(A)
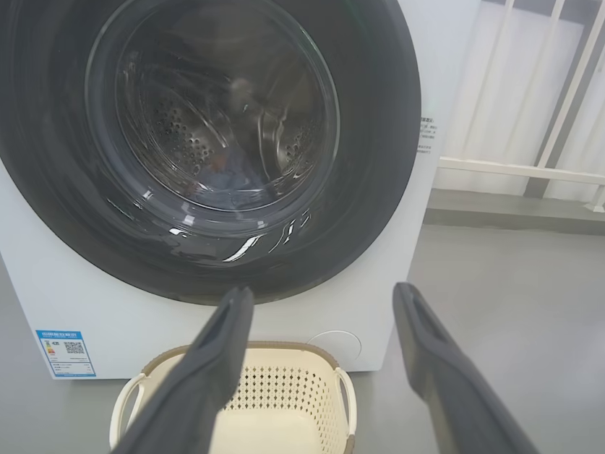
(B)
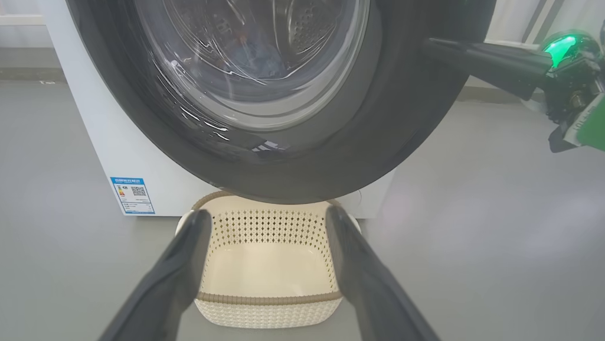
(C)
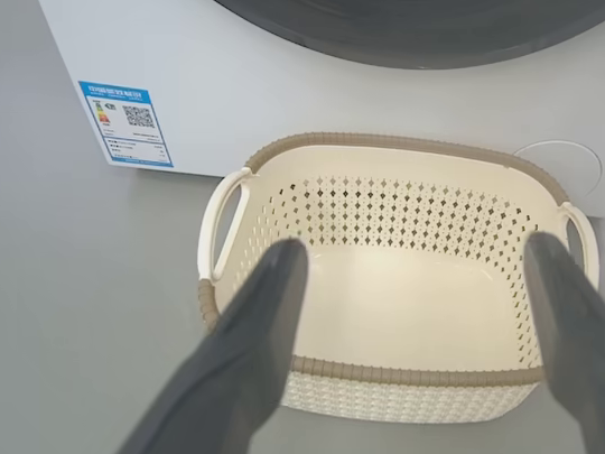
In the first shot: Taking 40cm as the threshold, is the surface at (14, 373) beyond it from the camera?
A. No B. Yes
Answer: B
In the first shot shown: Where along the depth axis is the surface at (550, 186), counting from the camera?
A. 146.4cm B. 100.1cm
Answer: A
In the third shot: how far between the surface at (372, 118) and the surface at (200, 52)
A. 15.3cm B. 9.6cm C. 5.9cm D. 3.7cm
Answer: A
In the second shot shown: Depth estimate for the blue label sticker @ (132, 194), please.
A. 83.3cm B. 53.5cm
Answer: B
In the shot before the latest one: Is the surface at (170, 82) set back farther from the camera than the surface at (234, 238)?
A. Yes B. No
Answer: B
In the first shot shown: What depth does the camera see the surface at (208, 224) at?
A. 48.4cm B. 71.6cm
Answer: A
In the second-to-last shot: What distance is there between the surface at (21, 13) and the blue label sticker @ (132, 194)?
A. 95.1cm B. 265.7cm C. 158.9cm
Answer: A
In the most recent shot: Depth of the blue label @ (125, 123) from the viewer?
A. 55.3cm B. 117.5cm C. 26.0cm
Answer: A
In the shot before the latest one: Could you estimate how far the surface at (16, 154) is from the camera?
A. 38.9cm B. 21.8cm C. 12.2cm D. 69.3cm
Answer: D
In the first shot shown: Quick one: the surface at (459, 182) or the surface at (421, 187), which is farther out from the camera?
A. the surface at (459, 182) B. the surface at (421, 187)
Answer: A
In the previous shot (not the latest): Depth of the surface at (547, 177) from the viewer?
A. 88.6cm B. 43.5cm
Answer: A
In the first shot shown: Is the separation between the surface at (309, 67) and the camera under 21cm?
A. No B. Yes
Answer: A
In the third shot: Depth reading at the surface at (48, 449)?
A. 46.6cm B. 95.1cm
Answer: A
